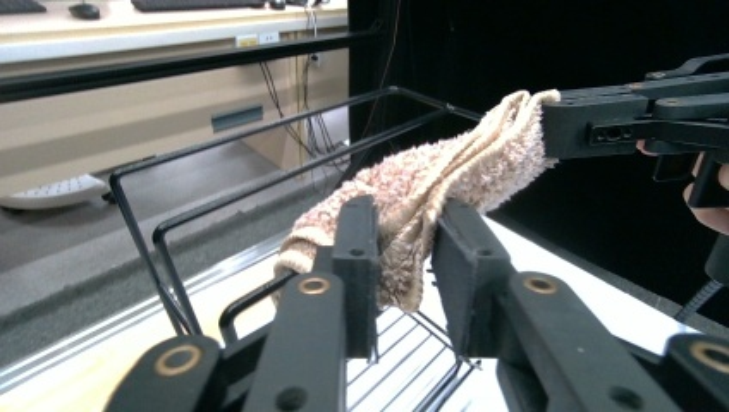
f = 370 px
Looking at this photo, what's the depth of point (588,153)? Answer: 0.16 metres
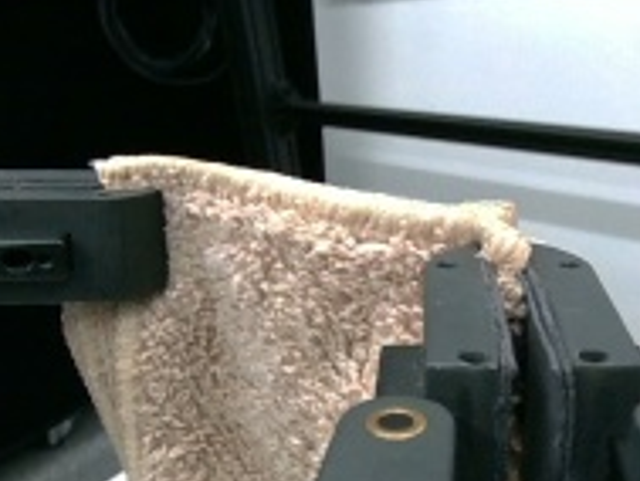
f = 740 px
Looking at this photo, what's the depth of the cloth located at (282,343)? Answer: 0.15 metres
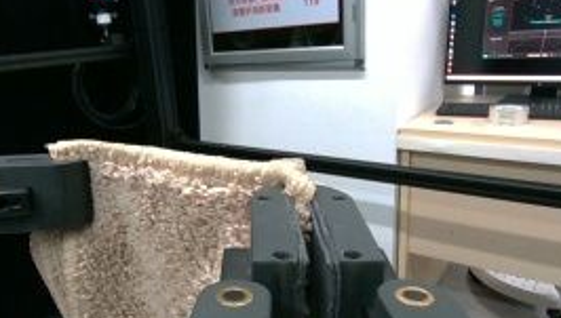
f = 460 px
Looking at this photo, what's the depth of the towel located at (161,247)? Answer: 0.15 metres
